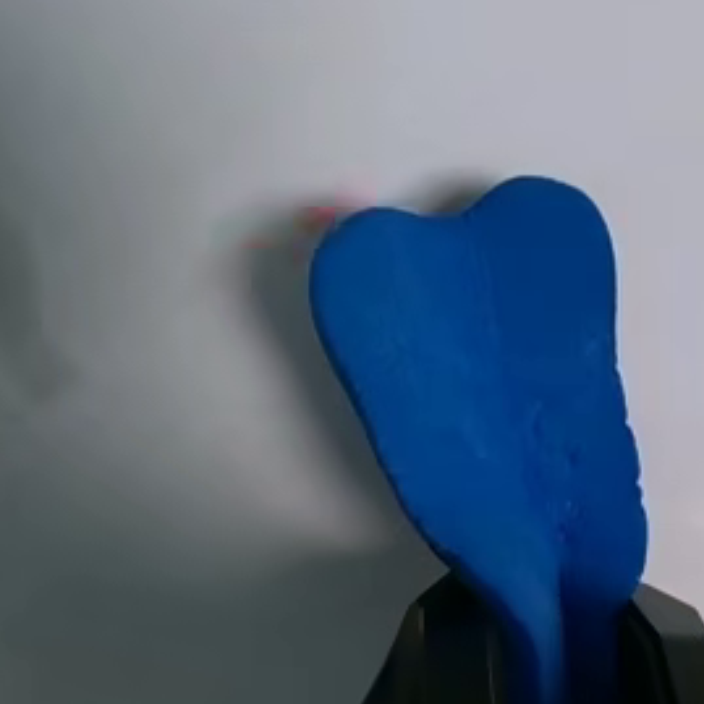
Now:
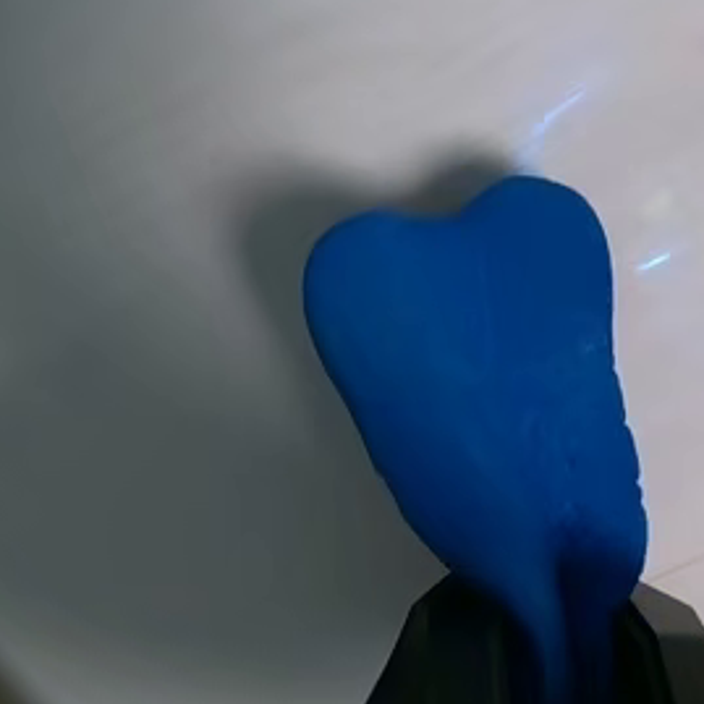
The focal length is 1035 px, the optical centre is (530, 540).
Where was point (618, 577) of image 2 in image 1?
on the gripper
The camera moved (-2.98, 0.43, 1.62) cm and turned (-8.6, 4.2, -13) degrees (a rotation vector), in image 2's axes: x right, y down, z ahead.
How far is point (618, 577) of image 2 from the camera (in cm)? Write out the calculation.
Match in image 1: it moves with the camera, so can't triangulate
Estimated depth ≈ 11.8 cm
